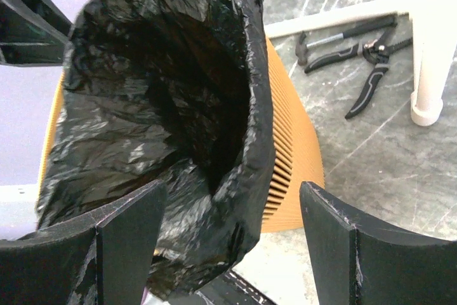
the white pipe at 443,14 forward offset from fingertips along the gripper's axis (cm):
12.4
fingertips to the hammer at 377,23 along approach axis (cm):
37.7
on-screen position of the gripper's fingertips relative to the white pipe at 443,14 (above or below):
below
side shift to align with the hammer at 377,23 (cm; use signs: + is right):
+22.9
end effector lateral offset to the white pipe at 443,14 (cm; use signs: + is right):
+15.1
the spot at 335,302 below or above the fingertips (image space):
below
